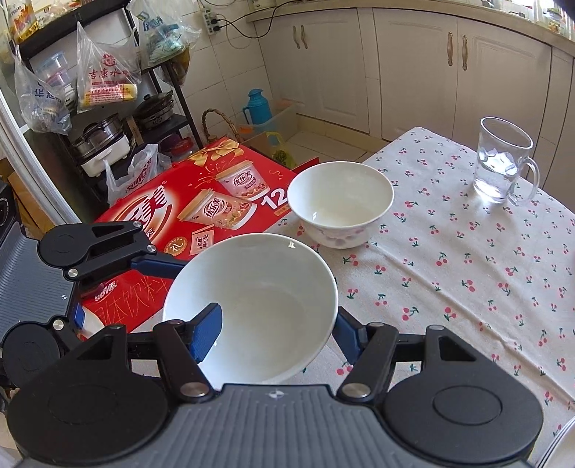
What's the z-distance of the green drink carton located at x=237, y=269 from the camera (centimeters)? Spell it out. Not in this picture.
